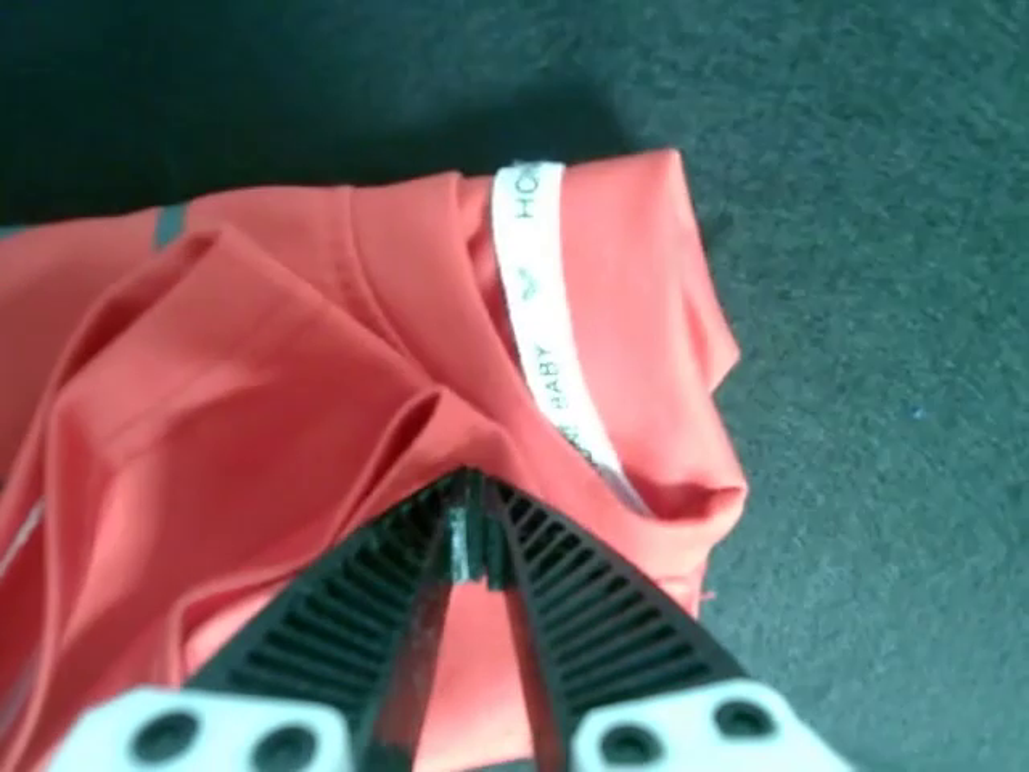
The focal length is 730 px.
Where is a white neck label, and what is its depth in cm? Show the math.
Position in the image: (539, 307)
Endpoints: (517, 163), (590, 463)
Apparent size = √((590 - 517)² + (463 - 163)²) = 309 px
Real size ≈ 5.2 cm
Depth = focal length × real size / apparent size = 730 × 5.2 / 309 = 12.3 cm
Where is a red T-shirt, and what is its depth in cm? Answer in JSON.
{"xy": [243, 404], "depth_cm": 12.5}
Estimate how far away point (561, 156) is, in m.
0.141
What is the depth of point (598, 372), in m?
0.122
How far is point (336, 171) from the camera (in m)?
0.138
